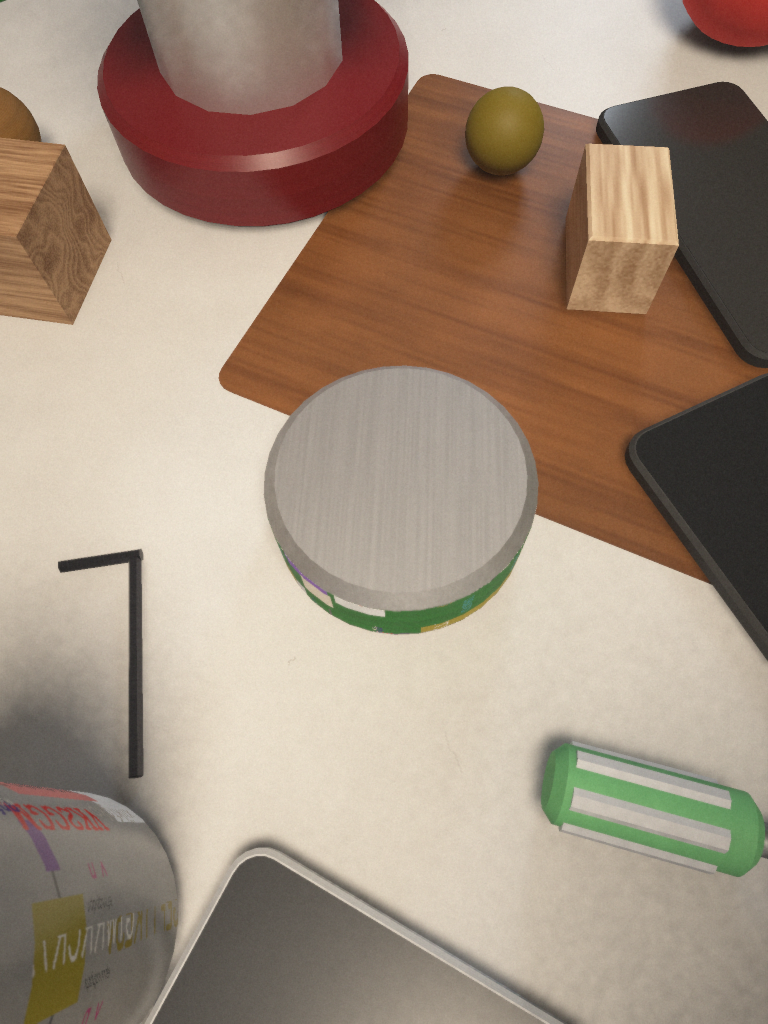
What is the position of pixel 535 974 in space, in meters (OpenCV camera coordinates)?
(0.041, 0.125, 0.188)

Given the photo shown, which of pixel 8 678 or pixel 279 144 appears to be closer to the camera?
pixel 8 678

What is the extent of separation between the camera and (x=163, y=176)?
0.943 ft

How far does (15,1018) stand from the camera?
110mm

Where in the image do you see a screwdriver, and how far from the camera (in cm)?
(653, 810), 18.3 cm

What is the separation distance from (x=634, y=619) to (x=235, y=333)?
0.607 ft

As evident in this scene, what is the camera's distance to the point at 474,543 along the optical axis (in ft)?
0.66

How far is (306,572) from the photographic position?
0.666ft

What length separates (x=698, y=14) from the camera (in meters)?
0.33

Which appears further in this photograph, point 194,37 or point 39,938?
point 194,37

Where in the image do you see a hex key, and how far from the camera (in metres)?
(133,644), 0.224 metres

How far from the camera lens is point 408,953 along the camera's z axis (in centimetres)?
18.3

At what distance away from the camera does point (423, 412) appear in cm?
22.1

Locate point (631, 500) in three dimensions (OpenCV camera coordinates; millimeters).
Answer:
(87, -4, 245)

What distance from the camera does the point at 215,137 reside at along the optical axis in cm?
27.7

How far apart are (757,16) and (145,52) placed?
27.3 cm

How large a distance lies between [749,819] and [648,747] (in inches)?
1.35

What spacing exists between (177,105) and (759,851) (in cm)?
33.0
